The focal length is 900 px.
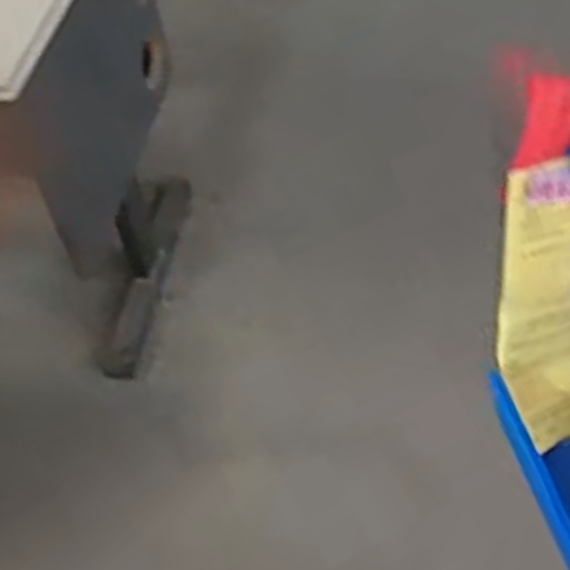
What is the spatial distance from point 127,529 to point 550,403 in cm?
159.9

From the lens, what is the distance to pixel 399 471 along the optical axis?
78.14 inches

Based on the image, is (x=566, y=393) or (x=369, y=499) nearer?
(x=566, y=393)

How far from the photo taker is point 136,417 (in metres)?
1.978

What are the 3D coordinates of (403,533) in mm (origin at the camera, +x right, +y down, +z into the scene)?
(257, 523, 1982)

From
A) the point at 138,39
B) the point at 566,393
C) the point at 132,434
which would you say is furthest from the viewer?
the point at 132,434

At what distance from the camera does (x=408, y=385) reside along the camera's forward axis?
78.12 inches

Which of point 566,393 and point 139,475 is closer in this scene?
point 566,393

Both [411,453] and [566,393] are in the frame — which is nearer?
[566,393]

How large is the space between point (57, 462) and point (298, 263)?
2.169ft

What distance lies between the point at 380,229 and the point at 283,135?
0.352 metres

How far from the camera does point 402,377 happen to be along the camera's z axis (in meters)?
1.985

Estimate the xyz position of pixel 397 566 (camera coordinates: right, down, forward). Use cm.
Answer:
(24.3, 58.8, 198.2)

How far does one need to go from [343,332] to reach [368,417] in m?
0.189

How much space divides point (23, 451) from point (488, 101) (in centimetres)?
125.7

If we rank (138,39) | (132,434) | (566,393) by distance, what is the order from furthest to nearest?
(132,434) > (138,39) > (566,393)

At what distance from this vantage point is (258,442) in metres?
1.997

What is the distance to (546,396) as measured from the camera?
0.522m

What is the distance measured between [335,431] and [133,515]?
1.502 feet

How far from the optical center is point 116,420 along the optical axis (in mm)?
1977

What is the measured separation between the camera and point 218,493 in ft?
6.542

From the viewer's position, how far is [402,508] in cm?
198.6

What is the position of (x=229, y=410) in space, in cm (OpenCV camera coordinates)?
(-11.7, 26.3, 199.0)
